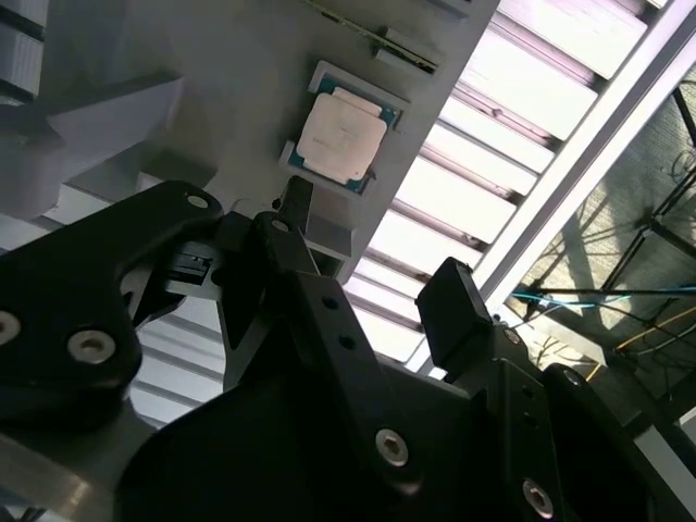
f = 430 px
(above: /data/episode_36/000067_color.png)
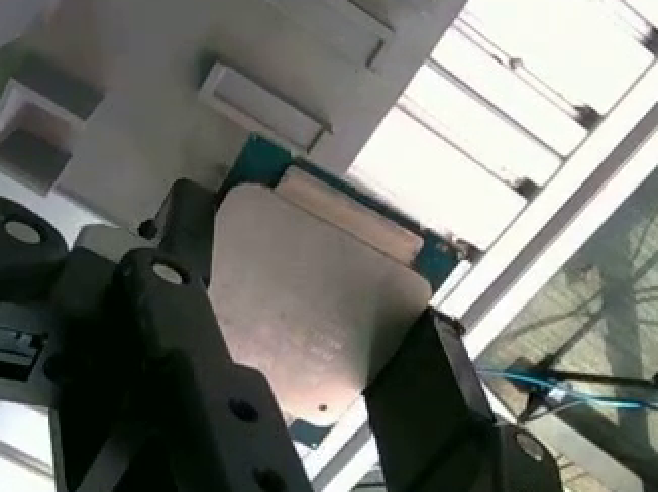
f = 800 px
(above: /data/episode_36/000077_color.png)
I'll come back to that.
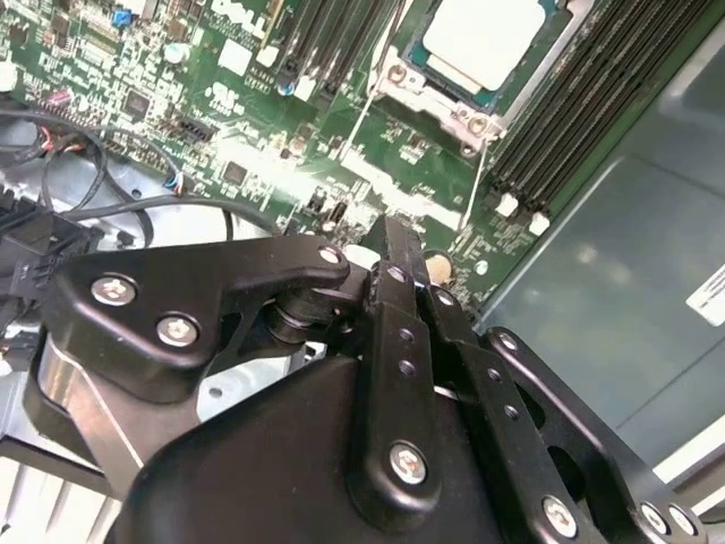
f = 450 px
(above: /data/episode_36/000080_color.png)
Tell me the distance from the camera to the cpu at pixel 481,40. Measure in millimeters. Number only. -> 204
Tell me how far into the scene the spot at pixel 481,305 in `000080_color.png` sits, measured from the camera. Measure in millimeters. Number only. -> 276
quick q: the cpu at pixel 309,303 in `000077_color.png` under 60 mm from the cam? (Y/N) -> N
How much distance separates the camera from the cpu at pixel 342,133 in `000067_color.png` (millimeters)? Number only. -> 243
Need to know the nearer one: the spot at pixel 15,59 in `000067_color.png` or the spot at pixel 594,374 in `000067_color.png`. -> spot at pixel 15,59 in `000067_color.png`
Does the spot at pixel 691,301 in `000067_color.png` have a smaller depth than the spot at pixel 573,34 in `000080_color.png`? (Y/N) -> N
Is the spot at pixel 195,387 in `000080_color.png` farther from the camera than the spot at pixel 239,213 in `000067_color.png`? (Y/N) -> N
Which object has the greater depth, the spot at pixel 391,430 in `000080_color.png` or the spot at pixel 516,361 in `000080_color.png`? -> spot at pixel 516,361 in `000080_color.png`
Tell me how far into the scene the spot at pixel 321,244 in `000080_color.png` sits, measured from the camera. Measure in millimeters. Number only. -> 116
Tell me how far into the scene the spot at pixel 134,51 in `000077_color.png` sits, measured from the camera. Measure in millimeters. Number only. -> 335
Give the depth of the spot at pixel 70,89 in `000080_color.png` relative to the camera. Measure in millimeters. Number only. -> 228
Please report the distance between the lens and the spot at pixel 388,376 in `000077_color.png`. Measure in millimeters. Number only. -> 151
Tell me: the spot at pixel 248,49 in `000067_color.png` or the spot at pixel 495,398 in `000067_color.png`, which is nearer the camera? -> spot at pixel 495,398 in `000067_color.png`
